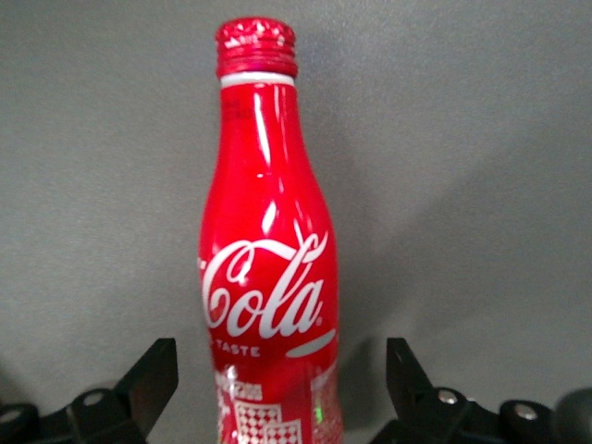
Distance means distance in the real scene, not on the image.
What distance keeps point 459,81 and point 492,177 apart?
0.045 meters

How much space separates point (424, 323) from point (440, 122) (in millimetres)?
93

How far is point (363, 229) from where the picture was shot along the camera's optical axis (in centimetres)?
16.2

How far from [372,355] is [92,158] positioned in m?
0.157

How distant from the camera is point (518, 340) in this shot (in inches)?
6.68

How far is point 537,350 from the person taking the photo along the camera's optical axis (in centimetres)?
17.1

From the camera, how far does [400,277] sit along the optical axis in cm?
16.5

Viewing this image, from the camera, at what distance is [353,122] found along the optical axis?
15.6cm

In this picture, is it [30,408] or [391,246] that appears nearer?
[30,408]

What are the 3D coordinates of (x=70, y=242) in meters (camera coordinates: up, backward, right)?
(-0.009, -0.162, -0.105)

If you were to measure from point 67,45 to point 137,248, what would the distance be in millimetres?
92

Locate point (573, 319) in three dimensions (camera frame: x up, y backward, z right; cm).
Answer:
(-4.6, -16.9, 13.1)

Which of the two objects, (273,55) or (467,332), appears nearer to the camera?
(273,55)

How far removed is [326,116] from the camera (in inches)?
6.11

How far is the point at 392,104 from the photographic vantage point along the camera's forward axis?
155 millimetres

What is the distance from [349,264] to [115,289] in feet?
0.359

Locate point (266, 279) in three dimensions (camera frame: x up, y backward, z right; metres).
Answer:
(-0.017, -0.108, -0.010)

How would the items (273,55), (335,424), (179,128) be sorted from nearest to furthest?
1. (273,55)
2. (335,424)
3. (179,128)

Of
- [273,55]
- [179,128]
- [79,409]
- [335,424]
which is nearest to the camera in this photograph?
[79,409]

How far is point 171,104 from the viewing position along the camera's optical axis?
0.154 metres

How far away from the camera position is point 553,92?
0.507 ft

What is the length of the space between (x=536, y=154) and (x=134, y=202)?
182mm

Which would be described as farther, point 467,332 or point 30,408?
point 467,332
